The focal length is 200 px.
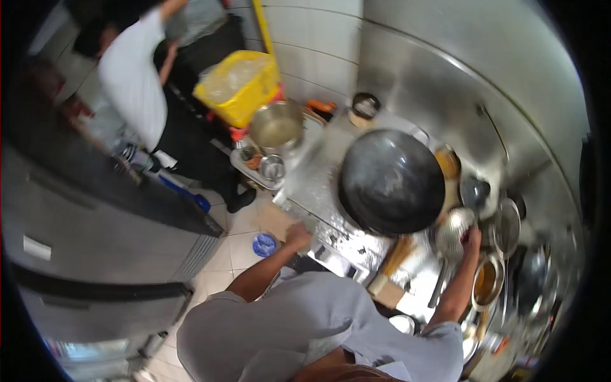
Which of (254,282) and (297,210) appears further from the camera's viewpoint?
(297,210)

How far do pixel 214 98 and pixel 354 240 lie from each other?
0.97 m

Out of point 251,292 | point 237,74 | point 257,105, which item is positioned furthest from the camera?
point 257,105

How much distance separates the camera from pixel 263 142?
1.01 meters

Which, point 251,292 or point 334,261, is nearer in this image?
point 251,292

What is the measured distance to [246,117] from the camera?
3.239 ft

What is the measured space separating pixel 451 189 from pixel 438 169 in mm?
149

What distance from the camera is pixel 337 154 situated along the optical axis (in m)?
0.94

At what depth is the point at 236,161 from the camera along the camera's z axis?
961 mm

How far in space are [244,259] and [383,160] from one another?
1286mm

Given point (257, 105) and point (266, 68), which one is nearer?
point (266, 68)

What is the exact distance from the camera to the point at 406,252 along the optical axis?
27.03 inches

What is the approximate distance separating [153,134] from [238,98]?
0.44 m

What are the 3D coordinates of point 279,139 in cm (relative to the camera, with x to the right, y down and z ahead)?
(-9.4, -21.9, 100.4)

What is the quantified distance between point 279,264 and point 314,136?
652 millimetres

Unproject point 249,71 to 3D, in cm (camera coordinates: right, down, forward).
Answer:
(-23.6, -54.1, 83.8)

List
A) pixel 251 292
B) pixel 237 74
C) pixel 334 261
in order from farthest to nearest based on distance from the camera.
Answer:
pixel 237 74 > pixel 334 261 > pixel 251 292

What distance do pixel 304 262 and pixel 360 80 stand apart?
1.28 metres

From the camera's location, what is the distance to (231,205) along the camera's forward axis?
5.207 ft

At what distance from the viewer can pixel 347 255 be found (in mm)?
750

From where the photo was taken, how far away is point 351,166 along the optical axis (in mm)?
692

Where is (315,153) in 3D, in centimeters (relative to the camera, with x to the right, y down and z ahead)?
(9.1, -13.7, 94.5)

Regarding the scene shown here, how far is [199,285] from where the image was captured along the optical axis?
130.6cm
